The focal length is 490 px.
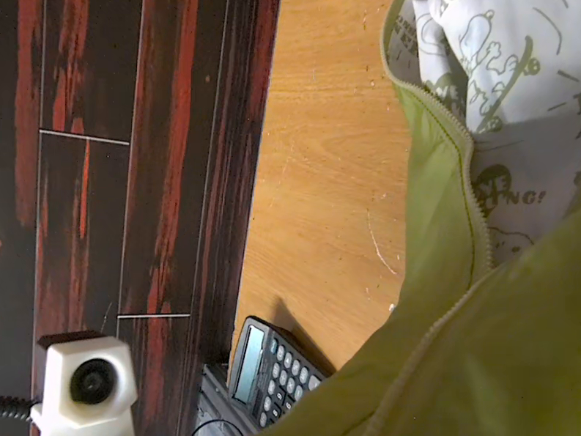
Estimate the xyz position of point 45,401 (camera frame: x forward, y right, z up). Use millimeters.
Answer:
(187, -102, -72)

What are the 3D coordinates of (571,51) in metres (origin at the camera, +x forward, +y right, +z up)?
(0.277, 0.139, 0.075)

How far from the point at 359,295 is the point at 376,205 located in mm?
81

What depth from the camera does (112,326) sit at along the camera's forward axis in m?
0.67

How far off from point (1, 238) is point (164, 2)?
0.35 metres

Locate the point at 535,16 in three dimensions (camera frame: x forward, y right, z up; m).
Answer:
(0.281, 0.122, 0.093)

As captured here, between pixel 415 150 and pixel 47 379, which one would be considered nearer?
pixel 47 379

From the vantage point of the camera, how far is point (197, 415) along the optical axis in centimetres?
76.5

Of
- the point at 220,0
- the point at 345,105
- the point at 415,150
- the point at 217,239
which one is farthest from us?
the point at 217,239

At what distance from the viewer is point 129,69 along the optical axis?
63.1 centimetres

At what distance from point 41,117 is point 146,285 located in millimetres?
251

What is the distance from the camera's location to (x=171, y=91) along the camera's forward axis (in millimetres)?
666

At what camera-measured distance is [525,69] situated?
0.926ft

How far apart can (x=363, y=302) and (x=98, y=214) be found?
0.37 metres

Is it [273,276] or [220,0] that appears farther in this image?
[220,0]

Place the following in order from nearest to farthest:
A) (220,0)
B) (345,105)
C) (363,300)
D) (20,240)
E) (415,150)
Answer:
(415,150), (363,300), (345,105), (20,240), (220,0)

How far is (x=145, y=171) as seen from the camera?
663 mm

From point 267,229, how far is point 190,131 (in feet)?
0.58

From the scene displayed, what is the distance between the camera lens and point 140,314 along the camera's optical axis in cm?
69.4

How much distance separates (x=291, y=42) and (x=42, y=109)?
12.16 inches

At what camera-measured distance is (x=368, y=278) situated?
1.542ft

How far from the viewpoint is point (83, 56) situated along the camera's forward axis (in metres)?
0.60

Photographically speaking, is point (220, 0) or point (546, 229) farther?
point (220, 0)
